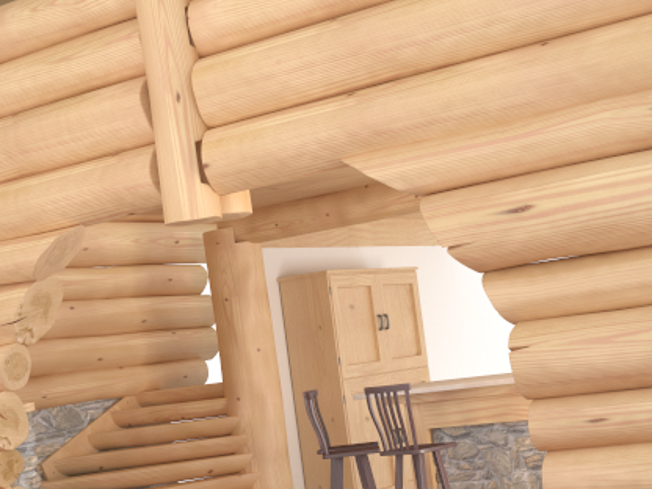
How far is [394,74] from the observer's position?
8657 millimetres

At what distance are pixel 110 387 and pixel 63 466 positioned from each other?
1.02m

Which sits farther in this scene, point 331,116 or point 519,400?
point 519,400

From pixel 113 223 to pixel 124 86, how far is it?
4352mm

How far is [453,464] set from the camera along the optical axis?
1026 cm

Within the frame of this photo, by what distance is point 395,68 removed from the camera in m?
8.61

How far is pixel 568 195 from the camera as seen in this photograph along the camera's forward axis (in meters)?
7.88

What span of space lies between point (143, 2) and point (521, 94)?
9.15 feet

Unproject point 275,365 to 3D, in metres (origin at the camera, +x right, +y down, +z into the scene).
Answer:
(-0.49, 1.17, 13.35)

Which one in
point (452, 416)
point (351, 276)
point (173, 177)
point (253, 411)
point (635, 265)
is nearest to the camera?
point (635, 265)

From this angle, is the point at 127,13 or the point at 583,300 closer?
the point at 583,300

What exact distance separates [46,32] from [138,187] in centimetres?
147

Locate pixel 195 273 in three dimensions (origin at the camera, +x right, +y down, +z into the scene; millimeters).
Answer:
(-1399, 308, 14829)

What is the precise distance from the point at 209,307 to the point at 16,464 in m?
4.60

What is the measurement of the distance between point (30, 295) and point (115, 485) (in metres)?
2.81

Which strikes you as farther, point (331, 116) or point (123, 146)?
point (123, 146)

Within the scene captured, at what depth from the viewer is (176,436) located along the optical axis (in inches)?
519

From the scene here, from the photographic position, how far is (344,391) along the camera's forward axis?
13.6 metres

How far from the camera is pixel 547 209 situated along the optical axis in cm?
793

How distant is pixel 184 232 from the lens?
48.1ft

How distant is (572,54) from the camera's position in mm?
7929

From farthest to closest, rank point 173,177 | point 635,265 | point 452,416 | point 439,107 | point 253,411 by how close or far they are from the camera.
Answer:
point 253,411
point 452,416
point 173,177
point 439,107
point 635,265

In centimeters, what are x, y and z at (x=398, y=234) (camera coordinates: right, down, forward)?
(83, -11, 1623)
